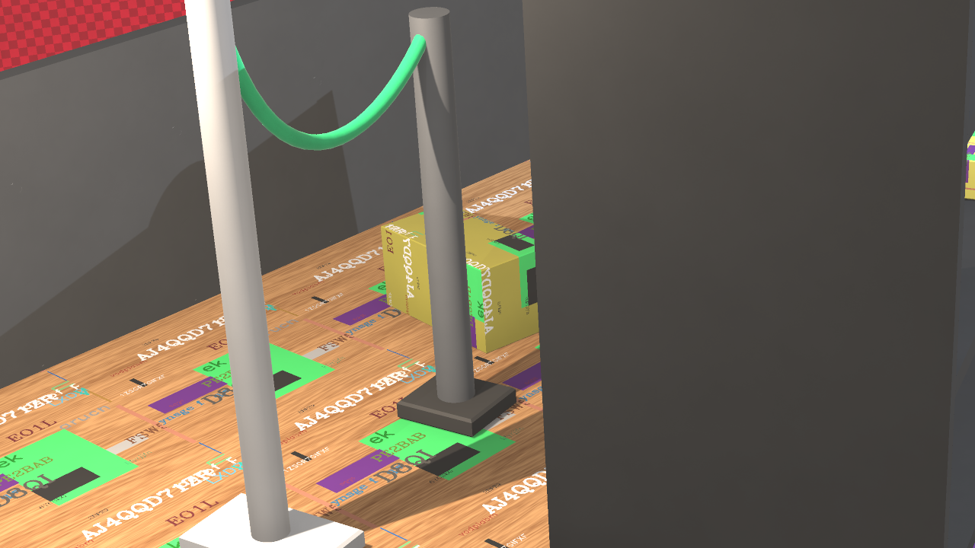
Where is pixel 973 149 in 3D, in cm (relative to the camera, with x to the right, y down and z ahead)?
(33.8, -8.7, 131.7)

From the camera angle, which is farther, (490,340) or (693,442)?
(490,340)

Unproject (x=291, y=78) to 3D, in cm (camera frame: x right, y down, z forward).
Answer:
(-18.1, -18.0, 174.1)

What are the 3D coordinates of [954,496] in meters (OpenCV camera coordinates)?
(0.308, 0.147, 1.245)

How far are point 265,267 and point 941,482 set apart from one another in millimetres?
845

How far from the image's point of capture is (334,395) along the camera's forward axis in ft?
4.780

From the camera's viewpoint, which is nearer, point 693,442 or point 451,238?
point 693,442

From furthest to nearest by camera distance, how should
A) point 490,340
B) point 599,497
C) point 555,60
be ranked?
point 490,340 > point 599,497 > point 555,60

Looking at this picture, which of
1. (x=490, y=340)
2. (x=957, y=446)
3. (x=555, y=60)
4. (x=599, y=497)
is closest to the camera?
(x=555, y=60)

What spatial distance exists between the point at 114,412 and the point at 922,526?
2.119 ft

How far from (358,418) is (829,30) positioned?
1.823 feet

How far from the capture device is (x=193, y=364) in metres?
1.521

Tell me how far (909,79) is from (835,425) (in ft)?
0.709

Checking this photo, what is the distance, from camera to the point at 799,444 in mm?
1110

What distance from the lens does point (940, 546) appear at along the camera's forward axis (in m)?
1.099

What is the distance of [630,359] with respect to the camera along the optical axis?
113.5 centimetres

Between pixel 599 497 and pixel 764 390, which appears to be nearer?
pixel 764 390

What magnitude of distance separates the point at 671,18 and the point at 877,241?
0.547 ft

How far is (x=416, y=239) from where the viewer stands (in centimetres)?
154.4

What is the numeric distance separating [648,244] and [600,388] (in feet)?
0.344

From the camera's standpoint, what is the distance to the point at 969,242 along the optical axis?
124.2 cm

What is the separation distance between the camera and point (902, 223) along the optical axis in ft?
3.377

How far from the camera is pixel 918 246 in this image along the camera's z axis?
1031 millimetres
